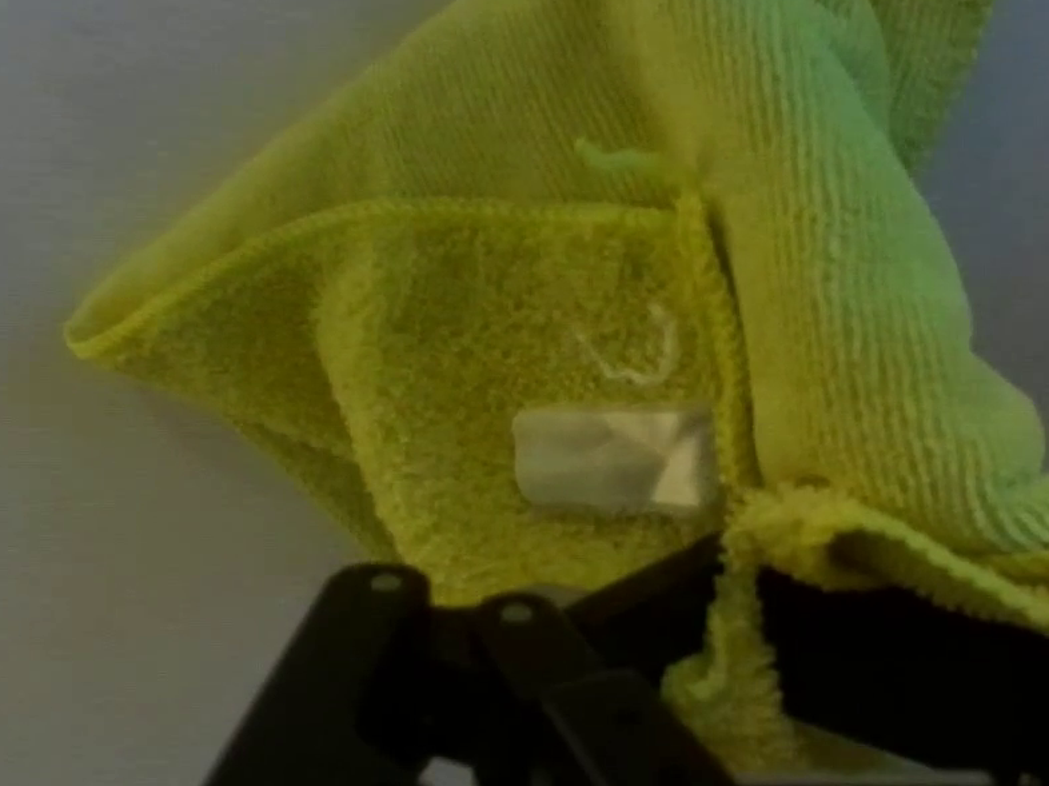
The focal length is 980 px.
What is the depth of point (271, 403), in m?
0.22
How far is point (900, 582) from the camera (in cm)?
12.2
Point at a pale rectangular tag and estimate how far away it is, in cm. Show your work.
Position in the image: (615, 459)
Edges: (614, 407), (614, 514)
Apparent size = 514 - 407 = 107 px
Real size ≈ 2.0 cm
Depth = focal length · real size / apparent size = 980 · 2.0 / 107 = 18.3 cm
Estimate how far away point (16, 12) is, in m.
0.21
